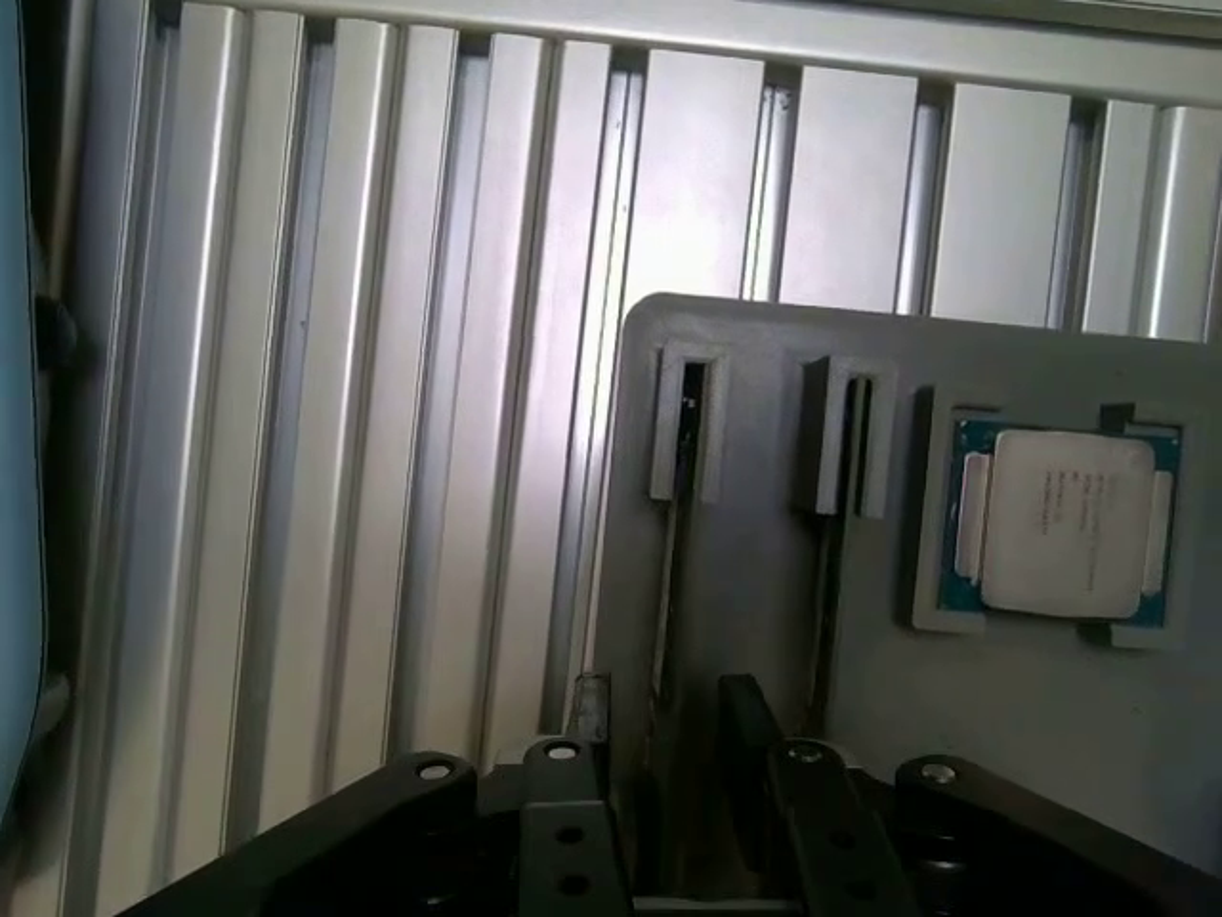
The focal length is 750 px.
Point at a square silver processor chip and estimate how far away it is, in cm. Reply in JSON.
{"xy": [1066, 520], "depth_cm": 17.2}
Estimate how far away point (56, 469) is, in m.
0.195
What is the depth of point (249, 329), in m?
0.196
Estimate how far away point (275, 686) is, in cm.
19.6
